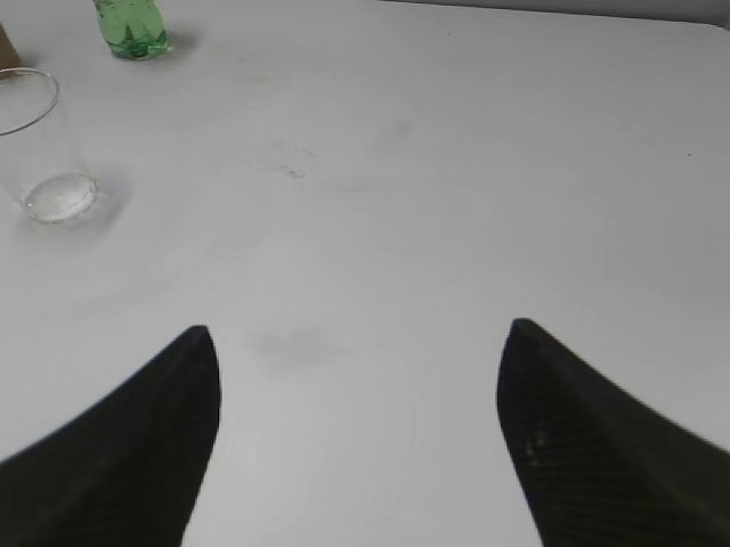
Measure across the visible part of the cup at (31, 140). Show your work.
Physical size ≈ 11.5 cm
Opposite edges: (4, 70), (62, 220)
Apparent size = √((62 - 4)² + (220 - 70)²) = 161 px
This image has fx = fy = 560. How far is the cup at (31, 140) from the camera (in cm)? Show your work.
Distance from the camera = focal length × physical size / apparent size = 560 × 11.5 / 161 = 40.0 cm
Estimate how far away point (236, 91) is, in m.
0.535
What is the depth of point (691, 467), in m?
0.070
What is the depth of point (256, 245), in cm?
41.3
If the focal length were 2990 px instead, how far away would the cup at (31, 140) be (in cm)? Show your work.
Distance from the camera = focal length × physical size / apparent size = 2990 × 11.5 / 161 = 213.6 cm
